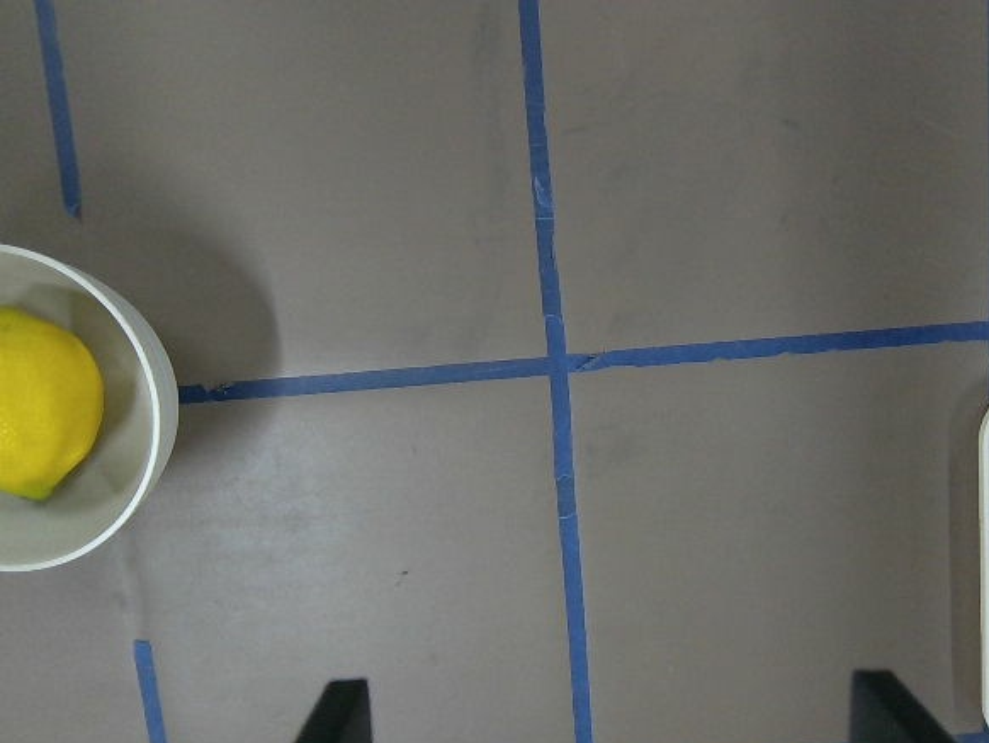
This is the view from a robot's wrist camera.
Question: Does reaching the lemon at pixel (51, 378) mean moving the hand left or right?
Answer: Left for the lemon at pixel (51, 378).

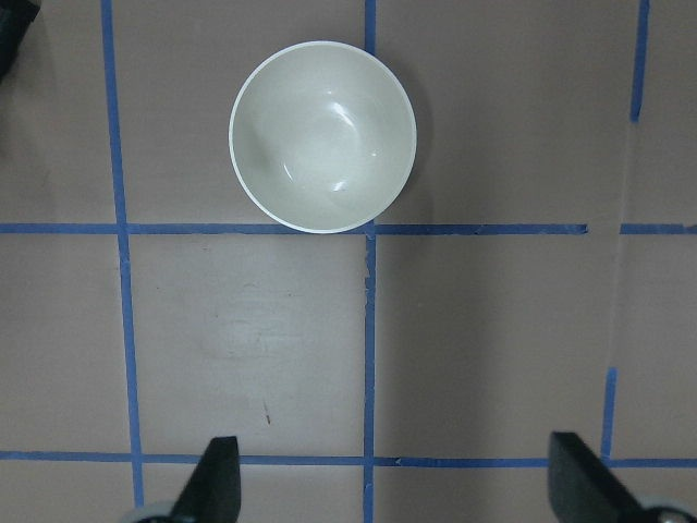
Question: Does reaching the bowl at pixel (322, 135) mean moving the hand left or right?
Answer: Left for the bowl at pixel (322, 135).

